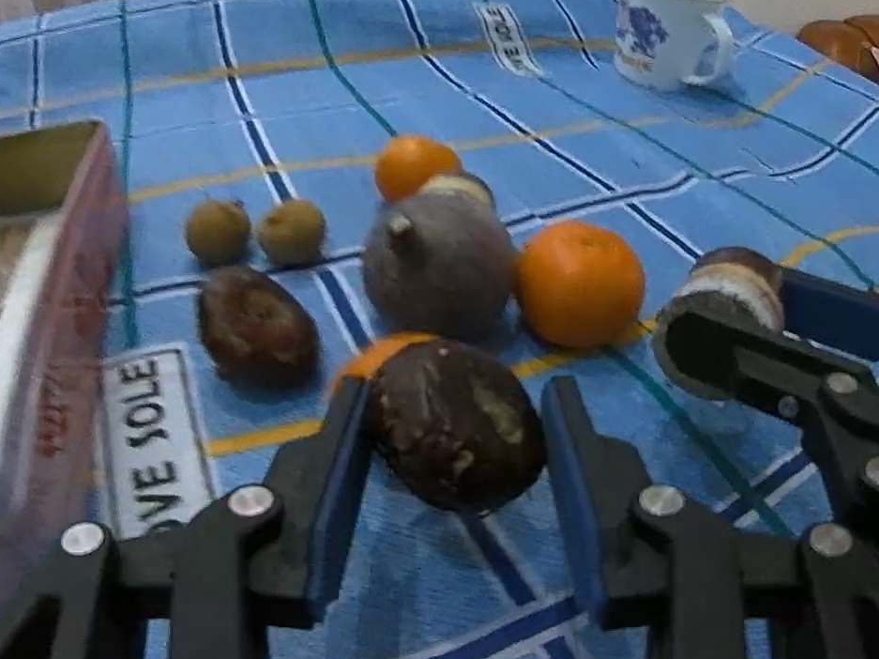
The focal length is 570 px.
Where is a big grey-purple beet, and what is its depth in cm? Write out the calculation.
Pixel: (438, 263)
Endpoints: (366, 249), (513, 277)
Size in pixels = √((513 - 366)² + (277 - 249)²) = 150 px
Physical size ≈ 4.7 cm
Depth = focal length × physical size / size in pixels = 570 × 4.7 / 150 = 17.9 cm
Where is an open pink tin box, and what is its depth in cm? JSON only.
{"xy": [31, 357], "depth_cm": 11.2}
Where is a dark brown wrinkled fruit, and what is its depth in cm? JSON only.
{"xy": [460, 423], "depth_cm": 9.9}
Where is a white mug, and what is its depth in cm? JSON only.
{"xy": [666, 38], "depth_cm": 43.5}
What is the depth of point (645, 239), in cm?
25.4
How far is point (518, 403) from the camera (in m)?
0.108
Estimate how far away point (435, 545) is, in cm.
12.9
